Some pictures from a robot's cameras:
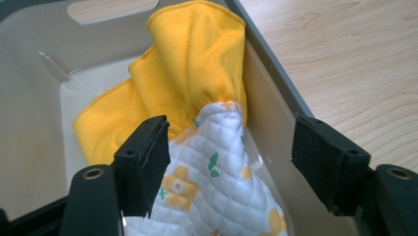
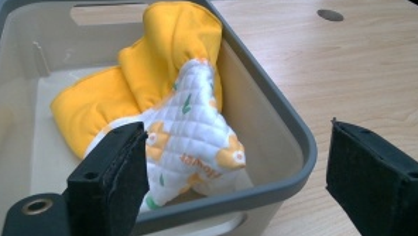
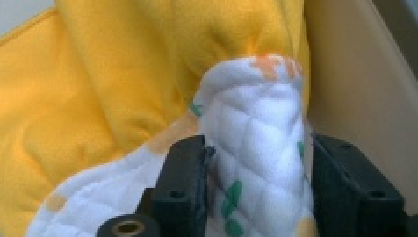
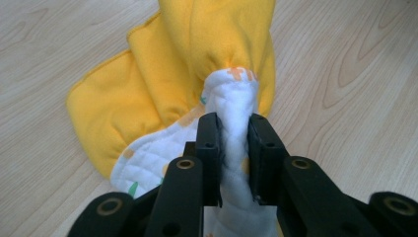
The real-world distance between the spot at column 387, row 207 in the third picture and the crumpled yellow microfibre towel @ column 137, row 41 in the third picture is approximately 9.5 cm.
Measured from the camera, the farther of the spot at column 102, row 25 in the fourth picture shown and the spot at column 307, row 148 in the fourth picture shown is the spot at column 102, row 25 in the fourth picture shown.
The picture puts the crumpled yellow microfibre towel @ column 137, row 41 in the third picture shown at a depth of 13.1 cm.
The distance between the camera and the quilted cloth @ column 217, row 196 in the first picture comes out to 12.0 cm.
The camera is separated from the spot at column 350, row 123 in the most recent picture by 18.5 cm.
